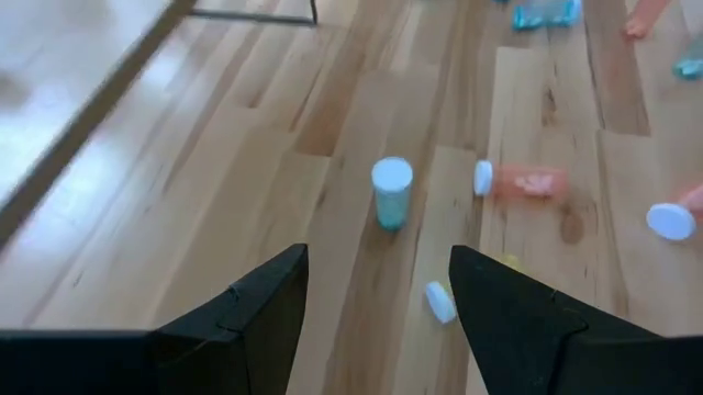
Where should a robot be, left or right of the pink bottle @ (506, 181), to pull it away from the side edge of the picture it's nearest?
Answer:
Left.
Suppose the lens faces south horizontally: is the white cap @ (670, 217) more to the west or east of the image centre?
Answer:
West.
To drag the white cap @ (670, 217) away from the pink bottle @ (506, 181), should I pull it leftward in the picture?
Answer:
No.
